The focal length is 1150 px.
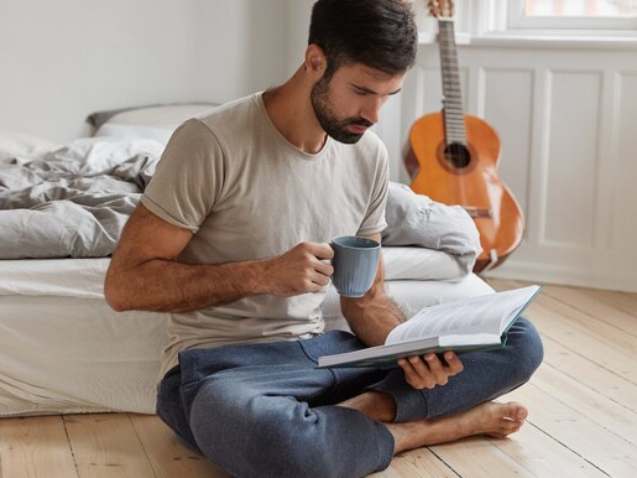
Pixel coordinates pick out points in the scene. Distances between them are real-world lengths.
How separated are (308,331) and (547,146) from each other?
6.89 feet

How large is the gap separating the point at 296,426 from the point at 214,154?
51 centimetres

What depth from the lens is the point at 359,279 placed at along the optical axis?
1969 mm

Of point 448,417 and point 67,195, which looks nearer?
point 448,417

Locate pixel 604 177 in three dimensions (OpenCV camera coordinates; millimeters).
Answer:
(1010, -217, 4057)

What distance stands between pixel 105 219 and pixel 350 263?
88cm

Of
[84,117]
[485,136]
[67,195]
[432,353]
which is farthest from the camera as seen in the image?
[84,117]

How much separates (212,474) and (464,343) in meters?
0.63

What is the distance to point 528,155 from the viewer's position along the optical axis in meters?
4.18

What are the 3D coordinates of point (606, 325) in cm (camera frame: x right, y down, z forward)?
(88, 26, 352)

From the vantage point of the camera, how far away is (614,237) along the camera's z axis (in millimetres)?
4069

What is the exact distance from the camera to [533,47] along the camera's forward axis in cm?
409

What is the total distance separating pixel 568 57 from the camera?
4.04 metres

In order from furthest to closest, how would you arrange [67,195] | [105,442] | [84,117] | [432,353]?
[84,117], [67,195], [105,442], [432,353]

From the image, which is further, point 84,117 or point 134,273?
point 84,117

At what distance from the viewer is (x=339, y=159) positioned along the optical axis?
2220mm

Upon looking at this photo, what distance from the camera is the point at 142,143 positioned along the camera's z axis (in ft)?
12.1

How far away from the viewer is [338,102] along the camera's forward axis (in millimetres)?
2042

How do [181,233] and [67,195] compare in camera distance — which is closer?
[181,233]

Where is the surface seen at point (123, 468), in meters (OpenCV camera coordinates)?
(-0.39, 0.46, 2.28)

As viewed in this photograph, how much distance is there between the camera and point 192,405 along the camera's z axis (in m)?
2.10

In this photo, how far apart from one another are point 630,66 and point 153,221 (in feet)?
7.89

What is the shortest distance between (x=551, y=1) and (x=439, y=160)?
2.84ft
